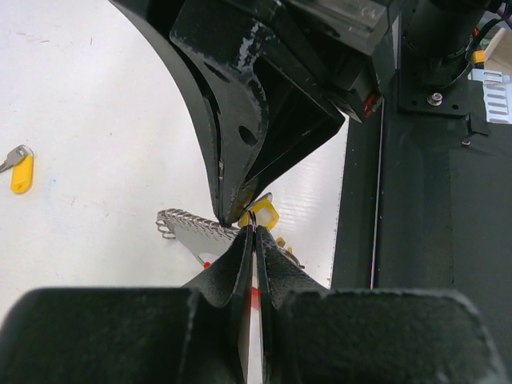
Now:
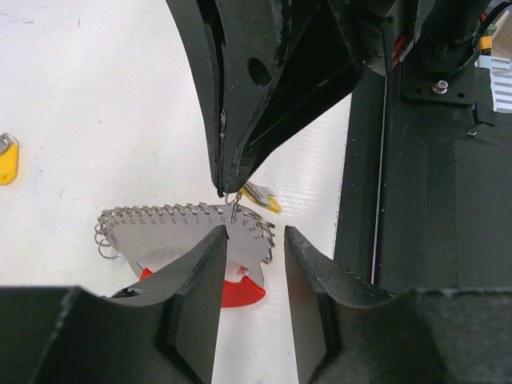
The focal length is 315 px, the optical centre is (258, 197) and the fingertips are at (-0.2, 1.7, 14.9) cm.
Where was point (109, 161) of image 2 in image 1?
[119, 171]
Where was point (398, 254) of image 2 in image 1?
[395, 259]
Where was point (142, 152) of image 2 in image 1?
[150, 162]
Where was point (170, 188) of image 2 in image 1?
[176, 196]
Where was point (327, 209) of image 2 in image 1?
[327, 216]
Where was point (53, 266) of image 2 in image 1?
[64, 271]
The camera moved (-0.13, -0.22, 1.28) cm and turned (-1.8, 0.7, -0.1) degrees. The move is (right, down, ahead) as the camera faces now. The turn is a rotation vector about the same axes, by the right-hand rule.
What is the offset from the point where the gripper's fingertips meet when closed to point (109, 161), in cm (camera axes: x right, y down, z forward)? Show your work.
Match in image 1: (119, 171)
Lens distortion: small
With the camera's turn undone = (119, 171) rotated by (1.8, -0.7, 0.1) degrees = (114, 161)
Disparity in x = 114 - 109 = 5 px, too small to triangulate
Depth by eye ≈ 31.6 cm
Right of the camera ≈ -15.1 cm
Down from the camera ≈ -3.6 cm
From the fingertips = (right, down, depth) - fingertips = (-15.1, -3.6, 31.6) - (-0.2, 1.7, 14.9) = (-14.9, -5.3, 16.7) cm
Between the fingers? no
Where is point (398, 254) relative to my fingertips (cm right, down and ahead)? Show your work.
Match in image 1: (395, 259)
Lens distortion: small
With the camera's turn undone = (395, 259) rotated by (1.8, -0.7, 0.1) degrees = (390, 249)
Disparity in x = 390 - 398 = -8 px, too small to triangulate
Depth by eye ≈ 26.3 cm
Right of the camera = (x - centre x) × depth / focal length = (398 - 258) × 26.3 / 315 = 11.7 cm
Down from the camera = (y - centre y) × depth / focal length = (254 - 197) × 26.3 / 315 = 4.8 cm
From the fingertips = (right, down, depth) - fingertips = (11.7, 4.8, 26.3) - (-0.2, 1.7, 14.9) = (11.9, 3.1, 11.4) cm
Between the fingers? no
